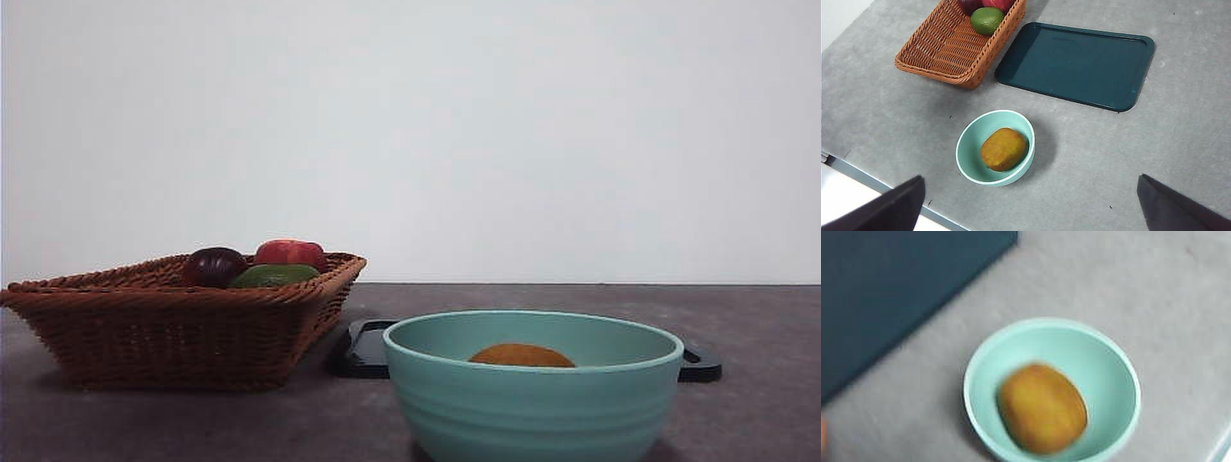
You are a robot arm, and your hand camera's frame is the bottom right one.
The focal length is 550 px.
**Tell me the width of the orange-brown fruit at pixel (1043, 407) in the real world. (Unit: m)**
I'd estimate 0.058 m.

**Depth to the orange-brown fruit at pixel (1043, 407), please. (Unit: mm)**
The camera is 386 mm from the orange-brown fruit at pixel (1043, 407).

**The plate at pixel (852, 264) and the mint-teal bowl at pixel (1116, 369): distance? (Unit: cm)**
It comes to 24.6 cm.

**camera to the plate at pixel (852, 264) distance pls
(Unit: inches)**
18.4 in or so.

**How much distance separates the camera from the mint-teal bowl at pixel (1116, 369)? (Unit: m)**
0.417 m, roughly.

